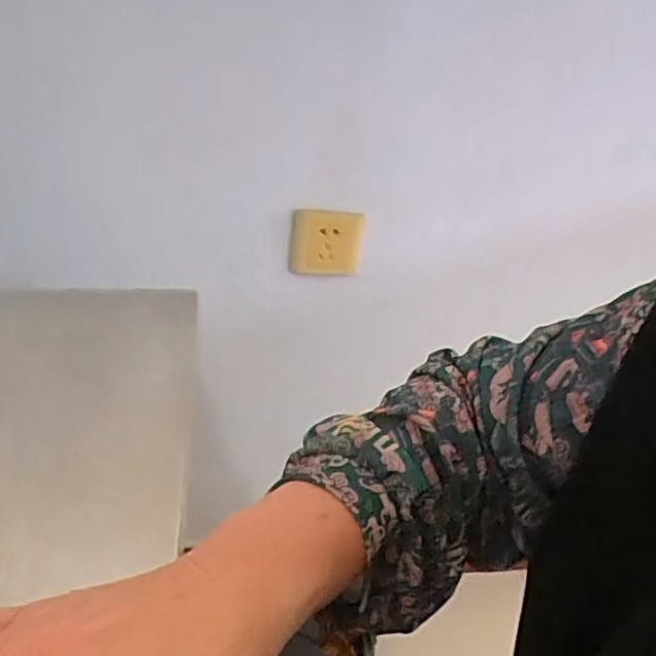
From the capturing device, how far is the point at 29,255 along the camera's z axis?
0.862 m

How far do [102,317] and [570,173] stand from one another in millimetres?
624

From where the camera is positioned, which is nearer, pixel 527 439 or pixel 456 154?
pixel 527 439

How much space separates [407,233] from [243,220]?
208 millimetres

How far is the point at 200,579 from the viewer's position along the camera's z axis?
9.74 inches

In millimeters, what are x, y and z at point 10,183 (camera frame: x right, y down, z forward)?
(-369, -169, 744)

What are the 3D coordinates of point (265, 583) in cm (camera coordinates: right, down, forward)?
(-2.4, 10.0, 25.1)

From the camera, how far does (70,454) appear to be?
37.2cm

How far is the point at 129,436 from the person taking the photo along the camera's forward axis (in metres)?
0.393

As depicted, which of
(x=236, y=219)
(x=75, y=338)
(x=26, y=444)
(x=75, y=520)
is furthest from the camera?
(x=236, y=219)

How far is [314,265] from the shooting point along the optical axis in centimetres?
81.4

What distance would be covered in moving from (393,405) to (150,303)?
24.6 cm

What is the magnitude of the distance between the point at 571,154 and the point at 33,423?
69.5 cm

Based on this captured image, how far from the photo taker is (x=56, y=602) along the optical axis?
25.0 cm

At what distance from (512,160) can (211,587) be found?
0.663 meters

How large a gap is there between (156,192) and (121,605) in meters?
0.598

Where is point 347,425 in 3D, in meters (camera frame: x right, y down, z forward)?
(0.010, 0.049, 0.321)

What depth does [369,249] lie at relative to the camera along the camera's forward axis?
2.679 ft

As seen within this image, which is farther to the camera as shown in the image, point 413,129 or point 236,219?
point 236,219

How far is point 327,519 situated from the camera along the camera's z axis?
28.0 cm

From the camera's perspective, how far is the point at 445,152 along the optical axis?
0.730 meters

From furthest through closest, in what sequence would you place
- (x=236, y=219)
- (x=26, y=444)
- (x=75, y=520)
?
(x=236, y=219) > (x=26, y=444) > (x=75, y=520)
